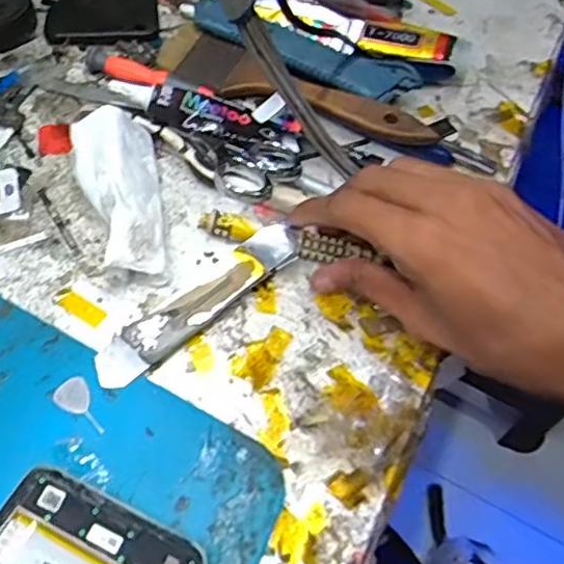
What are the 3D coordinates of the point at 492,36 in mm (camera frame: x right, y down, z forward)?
(148, -174, 459)

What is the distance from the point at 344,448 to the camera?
0.284 meters

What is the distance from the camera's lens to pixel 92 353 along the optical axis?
0.936 ft

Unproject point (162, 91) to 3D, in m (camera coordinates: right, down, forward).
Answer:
(-0.067, -0.107, 0.343)

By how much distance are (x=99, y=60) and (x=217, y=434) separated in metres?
0.234

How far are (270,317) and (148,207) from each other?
0.081 m

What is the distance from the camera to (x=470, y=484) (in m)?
1.205

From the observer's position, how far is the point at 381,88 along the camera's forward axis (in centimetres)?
38.0

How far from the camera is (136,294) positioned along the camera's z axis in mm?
306

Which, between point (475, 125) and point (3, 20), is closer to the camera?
point (3, 20)

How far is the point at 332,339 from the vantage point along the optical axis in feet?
1.025

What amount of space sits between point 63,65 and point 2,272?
15.2 cm

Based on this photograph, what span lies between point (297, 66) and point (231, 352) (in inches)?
7.30

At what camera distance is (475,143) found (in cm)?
39.9

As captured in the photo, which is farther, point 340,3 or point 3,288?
point 340,3

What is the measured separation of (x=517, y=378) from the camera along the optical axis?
10.51 inches

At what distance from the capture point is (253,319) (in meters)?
0.310

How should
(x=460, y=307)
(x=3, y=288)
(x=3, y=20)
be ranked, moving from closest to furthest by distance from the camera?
(x=460, y=307) → (x=3, y=288) → (x=3, y=20)

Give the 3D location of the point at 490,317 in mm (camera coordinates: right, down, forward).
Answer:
(76, 12, 254)

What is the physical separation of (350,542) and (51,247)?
0.188m

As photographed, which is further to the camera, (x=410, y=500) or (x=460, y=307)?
(x=410, y=500)

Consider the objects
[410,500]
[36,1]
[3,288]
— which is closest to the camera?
[3,288]

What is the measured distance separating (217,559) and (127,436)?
0.058 metres
